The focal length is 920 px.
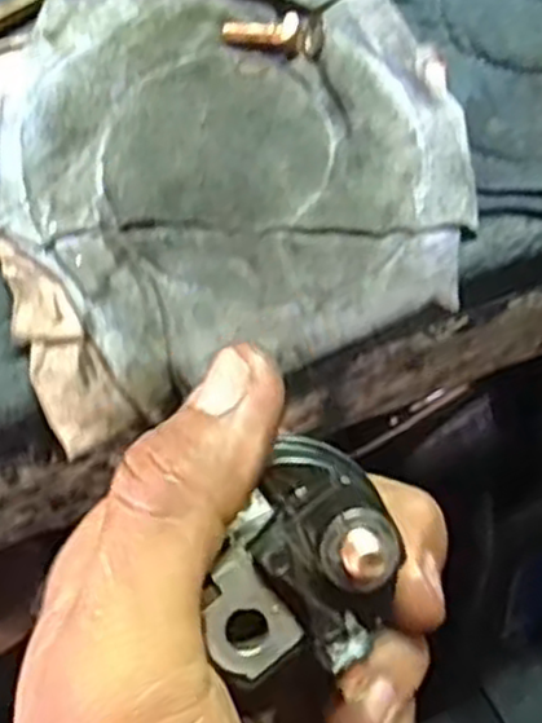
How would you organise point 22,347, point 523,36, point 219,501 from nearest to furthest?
point 219,501, point 22,347, point 523,36

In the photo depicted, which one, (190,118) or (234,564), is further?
(190,118)

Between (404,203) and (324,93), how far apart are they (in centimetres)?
4.9

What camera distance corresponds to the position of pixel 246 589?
18.1 centimetres

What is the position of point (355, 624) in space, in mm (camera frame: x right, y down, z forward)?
(17, 52, 198)

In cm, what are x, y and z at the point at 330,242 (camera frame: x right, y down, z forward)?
(1.8, -3.7, 28.3)

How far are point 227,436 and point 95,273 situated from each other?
126 mm

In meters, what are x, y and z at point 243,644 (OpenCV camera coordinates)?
(-0.005, 0.052, 0.183)

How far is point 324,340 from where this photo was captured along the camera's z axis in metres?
0.284

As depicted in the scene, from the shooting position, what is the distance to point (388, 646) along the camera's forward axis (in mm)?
206

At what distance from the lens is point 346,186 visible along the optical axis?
0.945 ft

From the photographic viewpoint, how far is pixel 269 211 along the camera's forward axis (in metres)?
0.285

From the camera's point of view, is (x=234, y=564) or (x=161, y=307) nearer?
(x=234, y=564)

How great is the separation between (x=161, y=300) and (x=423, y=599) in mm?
123

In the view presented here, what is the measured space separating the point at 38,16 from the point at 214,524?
0.710 feet

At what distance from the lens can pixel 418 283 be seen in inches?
11.03

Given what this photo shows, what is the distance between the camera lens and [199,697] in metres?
0.171

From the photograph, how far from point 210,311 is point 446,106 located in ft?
0.338

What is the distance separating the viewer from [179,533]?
0.172 m

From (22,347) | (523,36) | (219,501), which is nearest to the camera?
(219,501)

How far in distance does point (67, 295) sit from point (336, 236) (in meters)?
0.085

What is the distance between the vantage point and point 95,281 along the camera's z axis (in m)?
0.284
